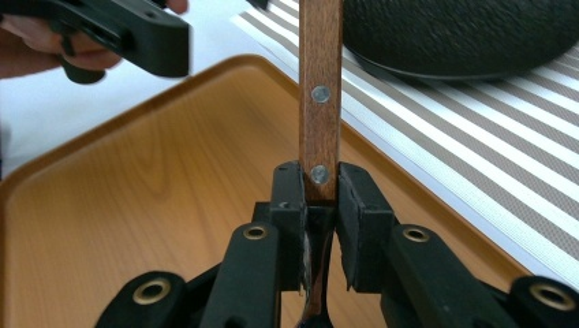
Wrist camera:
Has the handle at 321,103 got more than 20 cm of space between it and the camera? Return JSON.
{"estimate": false}

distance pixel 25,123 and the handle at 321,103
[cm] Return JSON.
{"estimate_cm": 38.9}

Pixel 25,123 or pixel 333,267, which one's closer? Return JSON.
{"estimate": "pixel 333,267"}

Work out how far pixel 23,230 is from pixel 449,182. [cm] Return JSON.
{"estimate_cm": 31.9}

